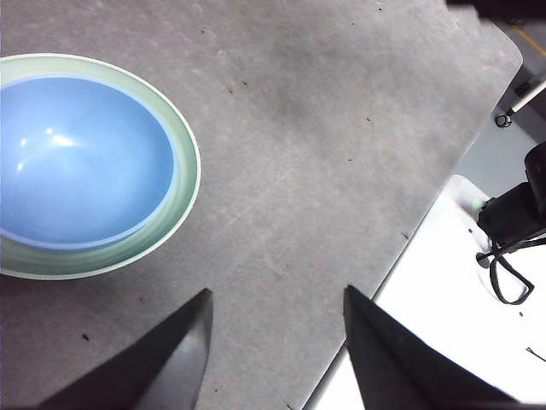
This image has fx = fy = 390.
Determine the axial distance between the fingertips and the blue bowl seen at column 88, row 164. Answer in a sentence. The fingertips would draw level with the blue bowl seen at column 88, row 164 after a forward move of 8 inches.
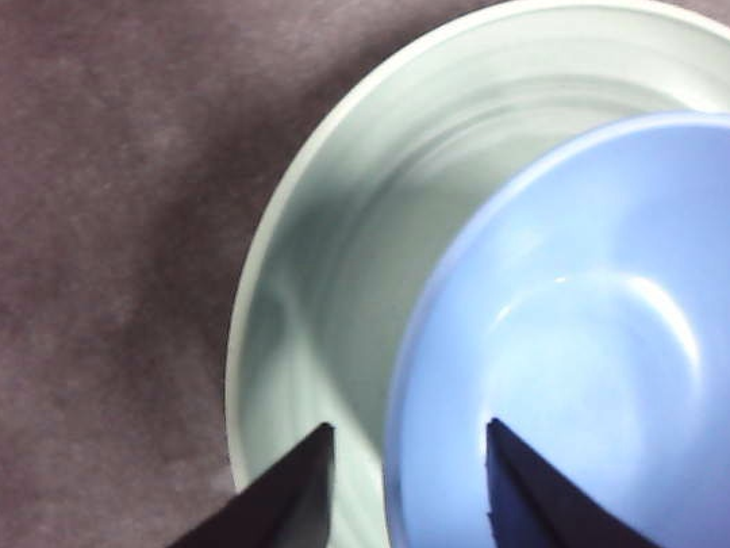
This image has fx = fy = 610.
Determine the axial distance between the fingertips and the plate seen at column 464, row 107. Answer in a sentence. The fingertips would draw level with the plate seen at column 464, row 107 after a forward move of 3 inches.
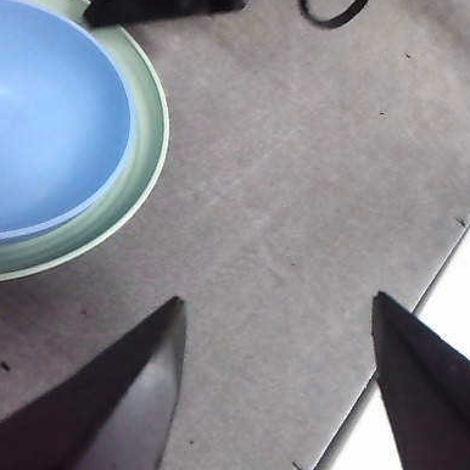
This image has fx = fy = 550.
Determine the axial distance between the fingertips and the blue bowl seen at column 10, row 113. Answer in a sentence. The fingertips would draw level with the blue bowl seen at column 10, row 113 after a forward move of 8 inches.
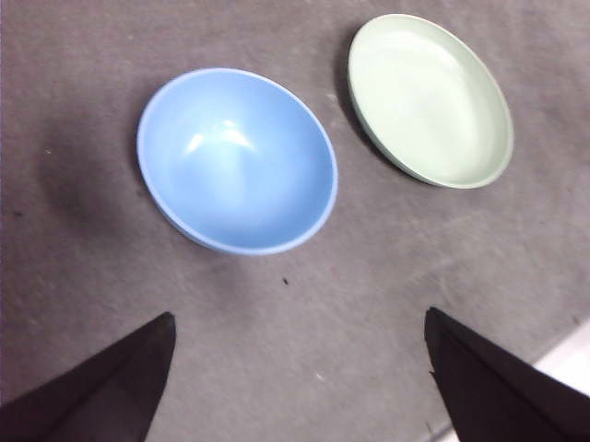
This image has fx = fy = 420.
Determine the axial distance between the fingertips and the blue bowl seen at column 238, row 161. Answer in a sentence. The fingertips would draw level with the blue bowl seen at column 238, row 161 after a forward move of 9 inches.
